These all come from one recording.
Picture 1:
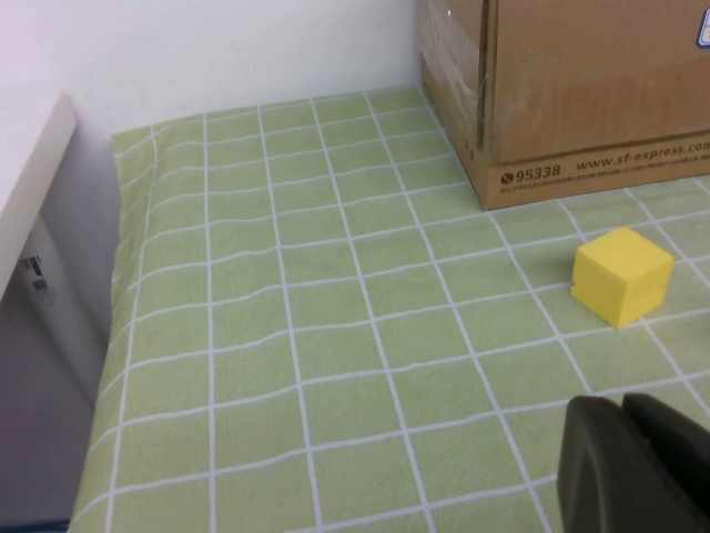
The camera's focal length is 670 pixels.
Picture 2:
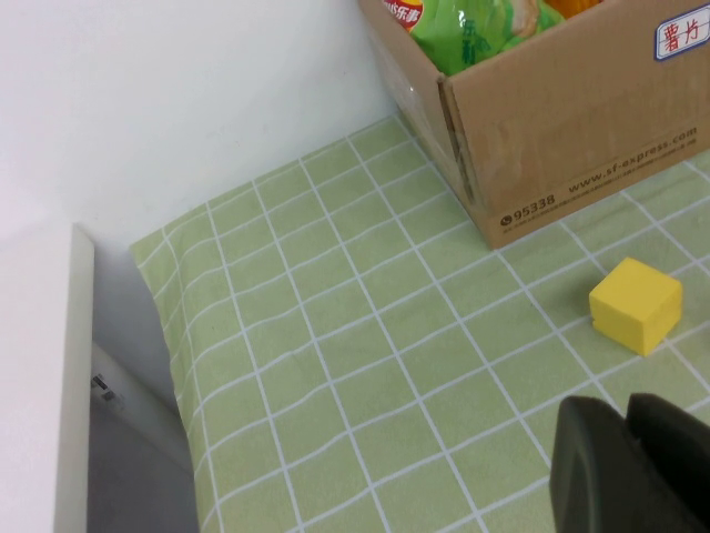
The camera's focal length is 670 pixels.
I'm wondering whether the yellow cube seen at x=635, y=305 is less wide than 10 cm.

yes

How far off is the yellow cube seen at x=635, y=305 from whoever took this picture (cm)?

~38.3 cm

